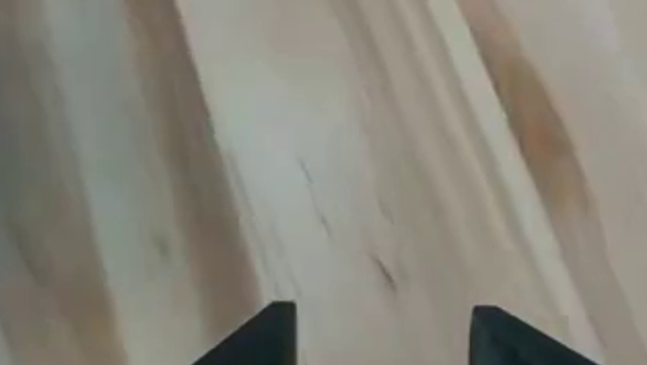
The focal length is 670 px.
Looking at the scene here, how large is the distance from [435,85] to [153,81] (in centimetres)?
9.2

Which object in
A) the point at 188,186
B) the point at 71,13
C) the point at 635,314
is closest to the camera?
the point at 635,314

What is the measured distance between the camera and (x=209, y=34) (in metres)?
0.227

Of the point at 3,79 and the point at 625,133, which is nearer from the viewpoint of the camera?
the point at 625,133

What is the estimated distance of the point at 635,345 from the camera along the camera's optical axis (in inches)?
7.34

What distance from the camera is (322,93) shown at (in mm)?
218

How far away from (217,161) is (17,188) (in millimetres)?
66

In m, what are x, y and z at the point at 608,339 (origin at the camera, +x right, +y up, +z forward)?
(0.082, -0.045, 0.187)

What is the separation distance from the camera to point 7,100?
0.742ft

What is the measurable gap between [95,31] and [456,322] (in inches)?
6.03

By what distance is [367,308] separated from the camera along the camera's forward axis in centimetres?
19.5

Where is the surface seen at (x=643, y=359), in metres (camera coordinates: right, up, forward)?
(0.091, -0.050, 0.185)

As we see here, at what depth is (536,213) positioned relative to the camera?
7.88 inches

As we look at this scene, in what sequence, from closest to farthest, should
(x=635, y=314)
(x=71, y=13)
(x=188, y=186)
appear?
(x=635, y=314) → (x=188, y=186) → (x=71, y=13)

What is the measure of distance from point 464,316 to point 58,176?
0.135m

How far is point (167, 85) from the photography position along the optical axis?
0.731 feet

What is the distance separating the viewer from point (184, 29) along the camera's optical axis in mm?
229

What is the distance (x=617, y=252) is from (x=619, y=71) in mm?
58

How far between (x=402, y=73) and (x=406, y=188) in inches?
1.52

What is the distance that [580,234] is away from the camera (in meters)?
0.197

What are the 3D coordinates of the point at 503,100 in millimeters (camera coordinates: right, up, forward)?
(57, 26, 212)

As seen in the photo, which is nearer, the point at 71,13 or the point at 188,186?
the point at 188,186
